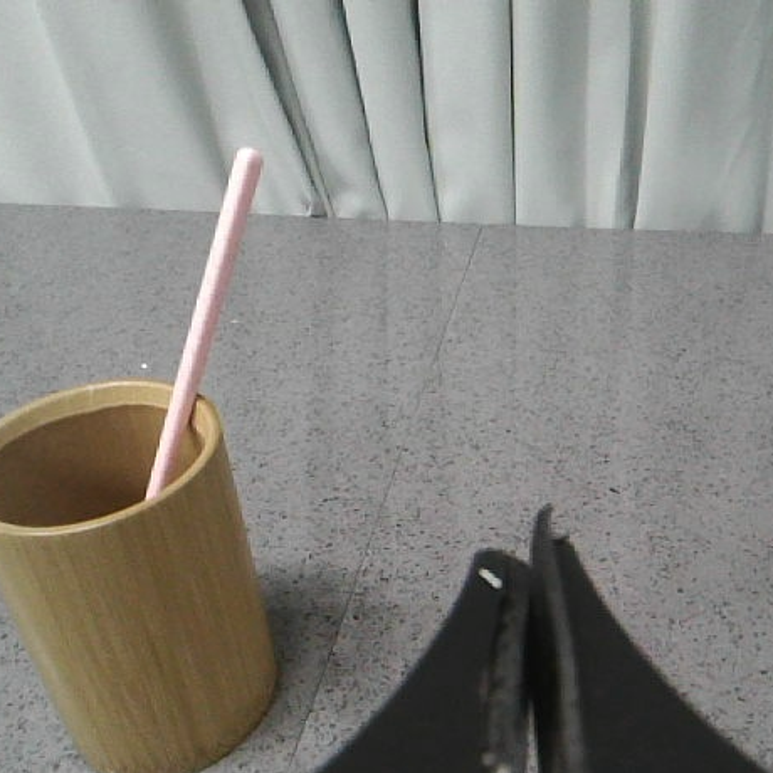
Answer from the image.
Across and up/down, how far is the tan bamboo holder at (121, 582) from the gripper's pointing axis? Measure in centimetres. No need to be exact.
Left: 13 cm / down: 8 cm
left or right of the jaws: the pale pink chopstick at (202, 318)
Left
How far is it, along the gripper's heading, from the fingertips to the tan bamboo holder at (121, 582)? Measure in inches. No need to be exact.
Around 5 in
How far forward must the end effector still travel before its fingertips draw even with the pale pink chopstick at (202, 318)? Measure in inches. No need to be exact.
Around 7 in
